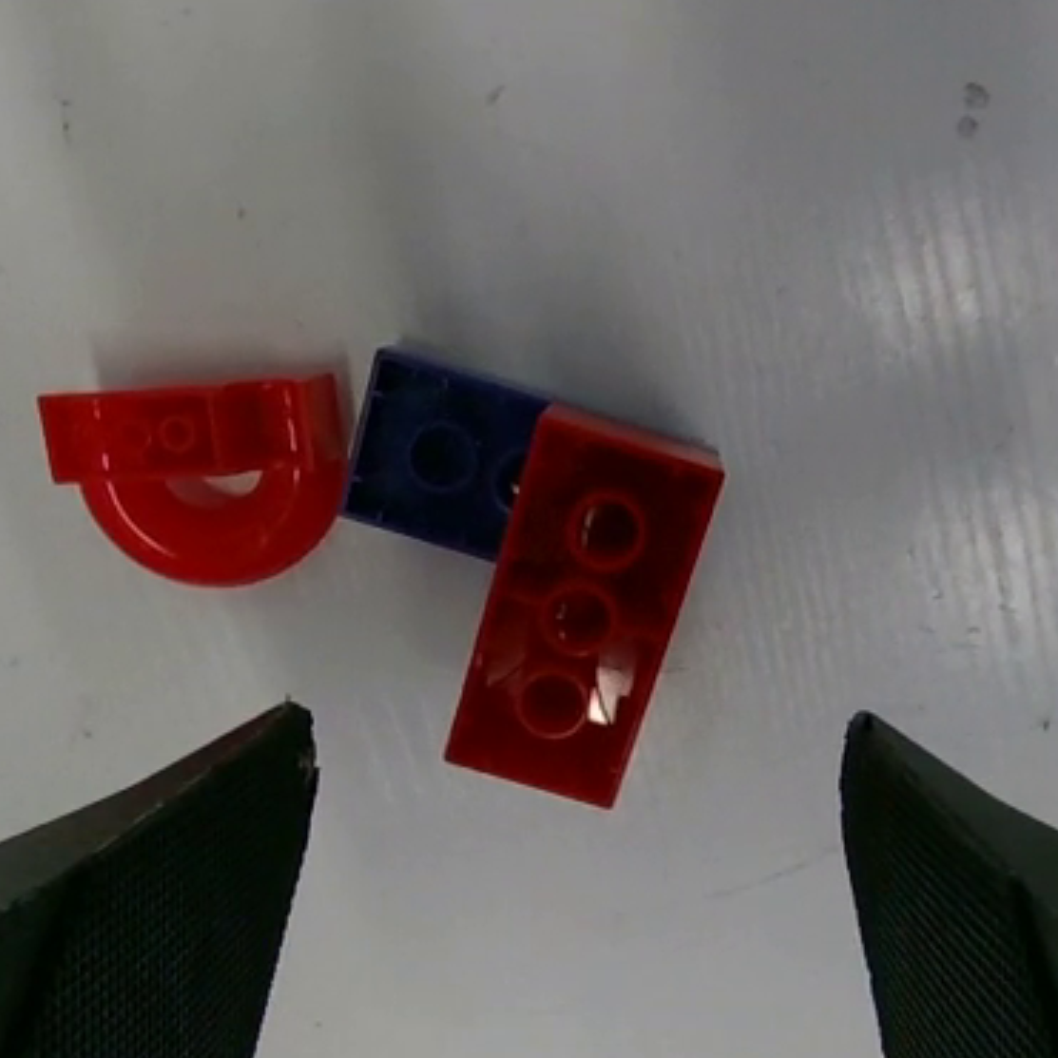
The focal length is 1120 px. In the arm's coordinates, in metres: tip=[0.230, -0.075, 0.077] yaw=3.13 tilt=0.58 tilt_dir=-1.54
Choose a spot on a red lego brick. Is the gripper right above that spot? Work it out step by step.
Red lego brick: at (611, 511)
Where the gripper would land: (593, 633)
Error right in the image ≈ 0.003 m
Error up in the image ≈ 0.020 m
Image right, in the arm's axes = (cos(yaw), sin(yaw)) = (cos(3.13), sin(3.13)) = (-1.000, 0.012)
Image up, in the arm's axes = (-sin(yaw), cos(yaw)) = (-0.012, -1.000)
Move = error right · image right + error up · image up = 0.003 · (-1.000, 0.012) + 0.020 · (-0.012, -1.000) = (-0.003, -0.020) m
New position = tip + move = (0.230, -0.075) + (-0.003, -0.020) = (0.227, -0.095) m
Length of the move = √((-0.003)² + (-0.020)²) = 0.02022 m
Lined up (within 0.02 m)? 0.02022 ≥ 0.02, so no
